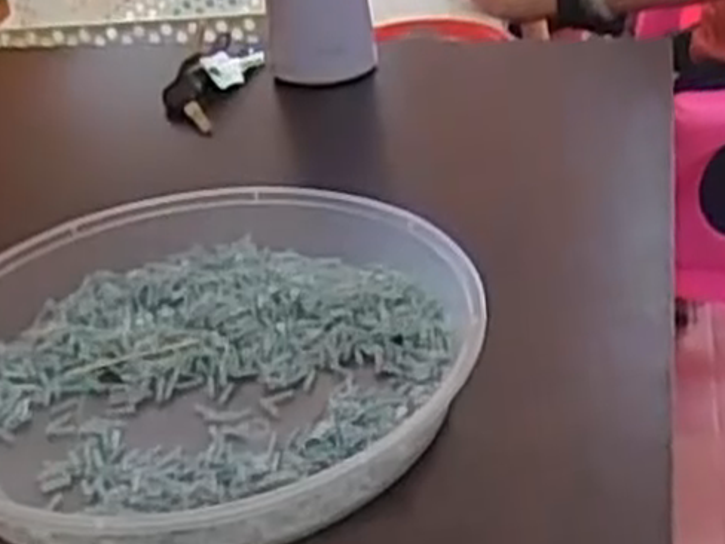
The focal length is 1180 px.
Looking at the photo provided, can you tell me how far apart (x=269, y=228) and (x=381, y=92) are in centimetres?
24.1

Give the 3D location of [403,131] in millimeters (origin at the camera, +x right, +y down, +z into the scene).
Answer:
(26, -90, 749)

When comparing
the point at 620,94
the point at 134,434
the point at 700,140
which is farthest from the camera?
the point at 700,140

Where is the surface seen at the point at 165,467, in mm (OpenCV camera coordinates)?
(-75, 75, 456)

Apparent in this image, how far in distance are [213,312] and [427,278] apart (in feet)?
0.325

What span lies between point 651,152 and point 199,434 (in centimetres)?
32.0

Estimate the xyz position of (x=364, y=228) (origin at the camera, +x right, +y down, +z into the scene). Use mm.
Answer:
(1, -21, 565)

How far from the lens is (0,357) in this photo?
53.1 cm

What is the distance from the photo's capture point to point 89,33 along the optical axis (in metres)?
0.974

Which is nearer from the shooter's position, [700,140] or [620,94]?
[620,94]

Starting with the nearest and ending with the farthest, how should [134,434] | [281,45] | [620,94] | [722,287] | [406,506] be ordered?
[406,506] → [134,434] → [620,94] → [281,45] → [722,287]

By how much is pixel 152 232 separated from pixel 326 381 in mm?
136

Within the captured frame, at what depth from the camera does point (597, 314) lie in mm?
545

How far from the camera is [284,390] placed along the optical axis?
0.497 meters

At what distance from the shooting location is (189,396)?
0.502 meters

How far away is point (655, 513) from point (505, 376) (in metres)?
0.105

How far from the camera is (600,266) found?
575 millimetres

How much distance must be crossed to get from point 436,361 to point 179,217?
16.7 centimetres

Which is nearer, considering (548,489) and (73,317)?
(548,489)

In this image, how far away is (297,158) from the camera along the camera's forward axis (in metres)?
0.769

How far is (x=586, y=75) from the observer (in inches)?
29.29

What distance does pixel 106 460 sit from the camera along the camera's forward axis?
0.469 metres

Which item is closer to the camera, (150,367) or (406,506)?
(406,506)
